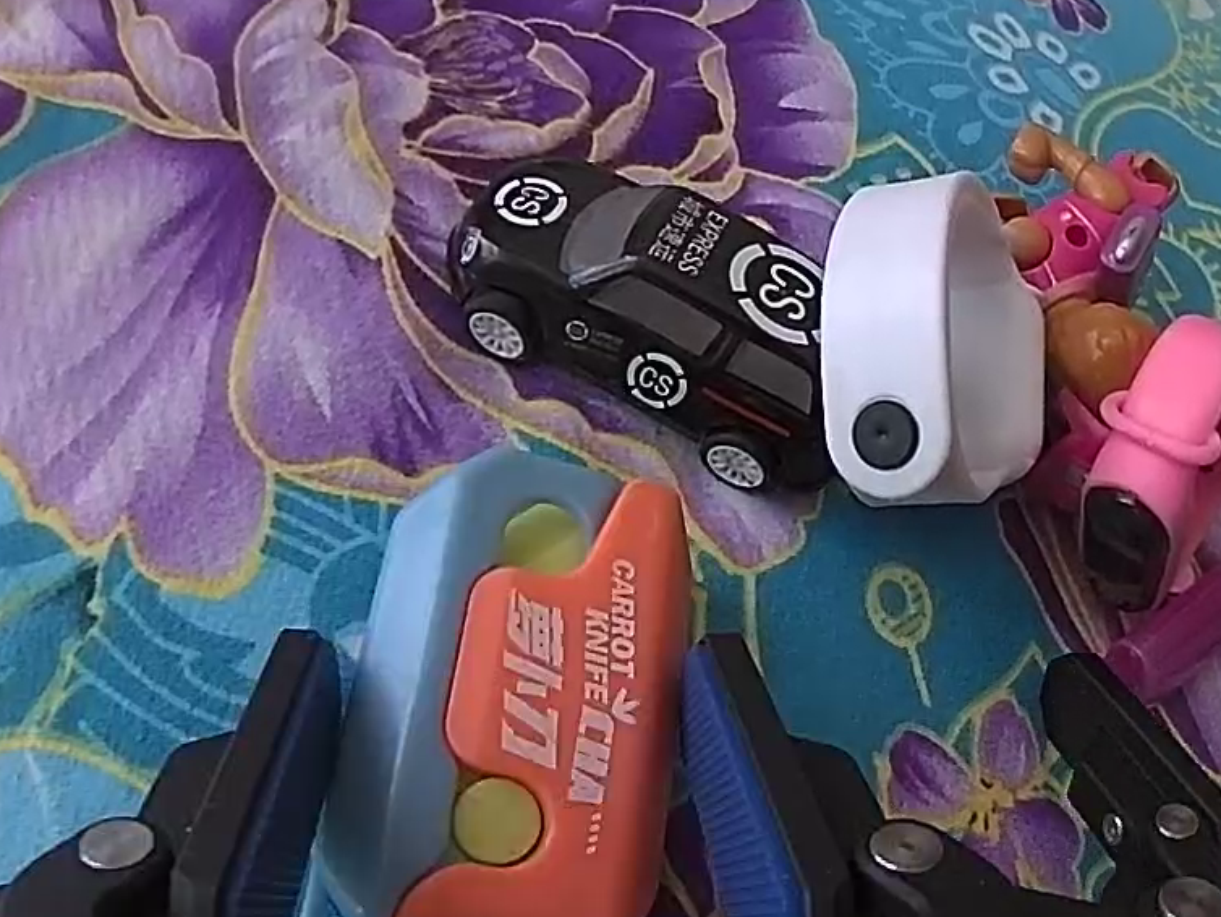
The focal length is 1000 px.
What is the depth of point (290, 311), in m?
0.156
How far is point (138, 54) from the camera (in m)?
0.176
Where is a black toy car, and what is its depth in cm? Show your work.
Location: (638, 287)
Edges: (470, 205), (818, 395)
Size in the image = √((818 - 470)² + (395 - 205)²) = 396 px
Real size ≈ 6.2 cm
Depth = focal length × real size / size in the image = 1000 × 6.2 / 396 = 15.7 cm
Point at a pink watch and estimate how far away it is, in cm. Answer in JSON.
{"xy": [1160, 478], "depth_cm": 12.5}
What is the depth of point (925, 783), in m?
0.136
